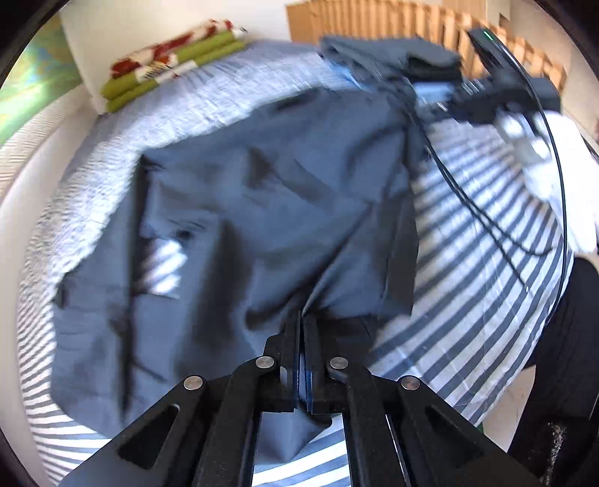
Prompt: How far away does pixel (236, 76) sit from the point where this was shot? Tell me briefly.
Response: In camera coordinates, pixel (236, 76) has a depth of 511 millimetres.

Prompt: What depth does the camera see pixel (184, 115) at? Tell me briefly.
Response: Pixel (184, 115) is at a depth of 411 millimetres.

Prompt: Estimate the distance between the camera and pixel (202, 85). Tell me briefly.
Response: The camera sees pixel (202, 85) at a depth of 552 millimetres.

Prompt: How far is pixel (227, 66) from where the picture was taken? Answer in a sentence.
Response: As far as I can tell, pixel (227, 66) is 661 millimetres from the camera.

Prompt: Depth check: which is nearer the camera, pixel (420, 252) or pixel (414, 148)? Answer in a sentence.
Response: When pixel (420, 252) and pixel (414, 148) are compared by distance to the camera, the closer is pixel (420, 252).

